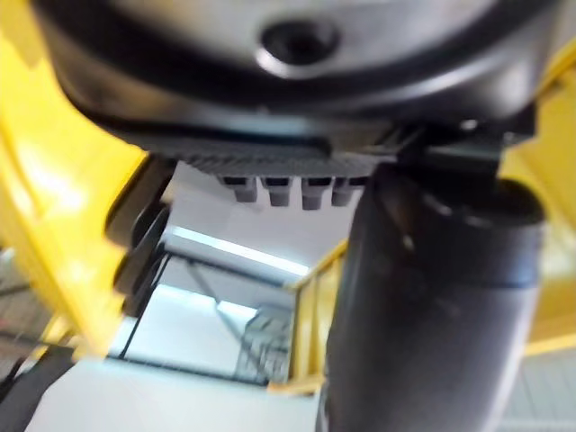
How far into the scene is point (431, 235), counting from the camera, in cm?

5

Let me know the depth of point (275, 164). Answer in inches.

3

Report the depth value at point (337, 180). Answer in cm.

10

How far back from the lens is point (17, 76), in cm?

21

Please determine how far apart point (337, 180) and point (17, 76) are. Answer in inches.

11

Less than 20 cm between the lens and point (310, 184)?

Yes

